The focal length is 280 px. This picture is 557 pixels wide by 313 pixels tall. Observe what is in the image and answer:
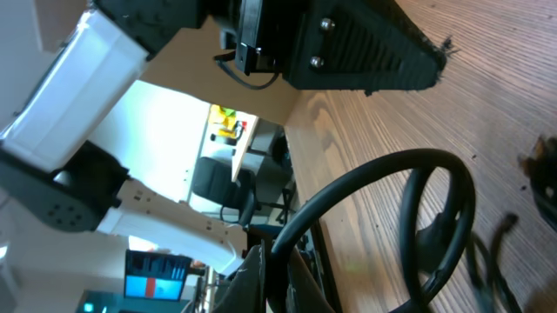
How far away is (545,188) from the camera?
8.47 inches

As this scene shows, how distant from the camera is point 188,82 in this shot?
84.2 cm

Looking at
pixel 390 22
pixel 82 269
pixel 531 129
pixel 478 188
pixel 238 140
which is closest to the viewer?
pixel 390 22

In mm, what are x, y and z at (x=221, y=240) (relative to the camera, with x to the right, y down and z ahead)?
(-79, 123, 410)

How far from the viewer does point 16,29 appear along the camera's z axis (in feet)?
6.63

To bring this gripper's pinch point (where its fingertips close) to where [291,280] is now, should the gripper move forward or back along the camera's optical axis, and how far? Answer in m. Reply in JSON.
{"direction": "back", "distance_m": 0.027}

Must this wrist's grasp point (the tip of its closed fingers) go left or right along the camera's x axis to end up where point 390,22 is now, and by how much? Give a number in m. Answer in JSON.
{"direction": "right", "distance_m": 0.056}

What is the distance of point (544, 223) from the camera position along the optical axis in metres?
0.21

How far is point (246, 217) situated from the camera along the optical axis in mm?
2402

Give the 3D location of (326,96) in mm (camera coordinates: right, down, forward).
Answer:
(119, -138, 659)

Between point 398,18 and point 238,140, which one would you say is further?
point 238,140

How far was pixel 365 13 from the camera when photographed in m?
0.14

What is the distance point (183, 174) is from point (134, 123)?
665 mm

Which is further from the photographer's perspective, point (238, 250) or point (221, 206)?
point (221, 206)

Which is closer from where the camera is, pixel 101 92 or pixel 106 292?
pixel 101 92

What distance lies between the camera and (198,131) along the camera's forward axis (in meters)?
2.68

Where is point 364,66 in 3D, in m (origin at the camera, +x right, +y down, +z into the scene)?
(0.047, -0.047, 0.149)

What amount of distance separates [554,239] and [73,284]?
177.36 inches

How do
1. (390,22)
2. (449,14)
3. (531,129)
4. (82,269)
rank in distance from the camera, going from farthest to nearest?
1. (82,269)
2. (449,14)
3. (531,129)
4. (390,22)

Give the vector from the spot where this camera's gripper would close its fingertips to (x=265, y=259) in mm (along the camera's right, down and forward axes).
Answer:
(-3, -5, -14)

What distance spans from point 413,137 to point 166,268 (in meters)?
1.93

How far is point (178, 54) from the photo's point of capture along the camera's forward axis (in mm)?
792

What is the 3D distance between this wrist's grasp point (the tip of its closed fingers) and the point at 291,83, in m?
0.12

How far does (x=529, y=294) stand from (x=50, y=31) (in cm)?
106.6

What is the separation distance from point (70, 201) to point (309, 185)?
0.45 metres

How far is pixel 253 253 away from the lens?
0.08 m

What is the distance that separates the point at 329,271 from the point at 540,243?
30.8 centimetres
